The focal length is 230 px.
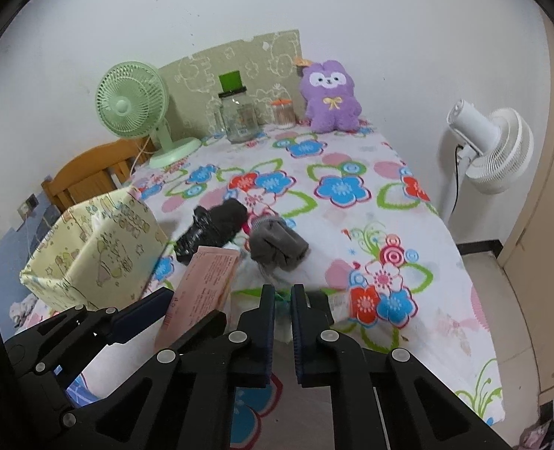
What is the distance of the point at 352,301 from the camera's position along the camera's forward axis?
187mm

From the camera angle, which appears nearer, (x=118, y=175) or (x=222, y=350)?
(x=222, y=350)

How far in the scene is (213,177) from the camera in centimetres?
43.1

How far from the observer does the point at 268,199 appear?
33.2 cm

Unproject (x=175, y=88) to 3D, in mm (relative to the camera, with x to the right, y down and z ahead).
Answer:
(-325, -437, 586)

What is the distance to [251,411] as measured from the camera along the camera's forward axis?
0.419ft

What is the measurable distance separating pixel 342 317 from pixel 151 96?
22.52 inches

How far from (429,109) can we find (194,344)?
0.803 metres

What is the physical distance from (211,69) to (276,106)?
0.249 m

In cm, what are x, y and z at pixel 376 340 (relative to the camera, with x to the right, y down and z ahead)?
(8.0, 9.2, 15.5)

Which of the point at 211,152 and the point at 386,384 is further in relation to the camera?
the point at 211,152

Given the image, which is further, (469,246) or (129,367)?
(469,246)

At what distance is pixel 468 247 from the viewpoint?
2.960 ft

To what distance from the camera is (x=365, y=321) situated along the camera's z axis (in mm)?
169

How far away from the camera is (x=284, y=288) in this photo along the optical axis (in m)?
0.211

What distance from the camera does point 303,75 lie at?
51.1 centimetres

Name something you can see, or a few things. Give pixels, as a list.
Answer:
- tissue pack [283,301]
